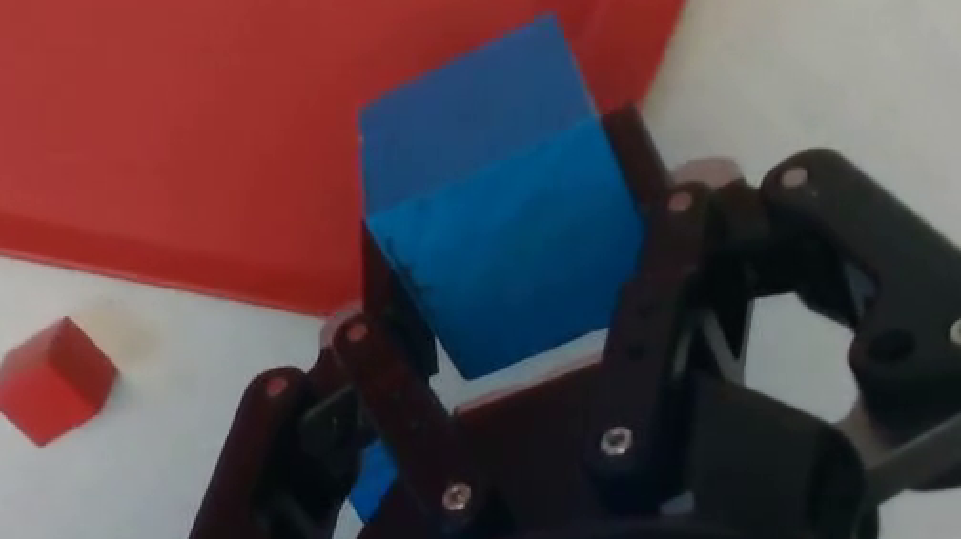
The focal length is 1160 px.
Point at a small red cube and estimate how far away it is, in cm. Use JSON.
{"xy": [52, 381], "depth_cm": 40.1}
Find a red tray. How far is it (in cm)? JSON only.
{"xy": [94, 77], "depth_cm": 36.2}
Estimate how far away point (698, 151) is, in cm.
37.0
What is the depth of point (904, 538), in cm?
46.6
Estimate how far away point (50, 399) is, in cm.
40.5
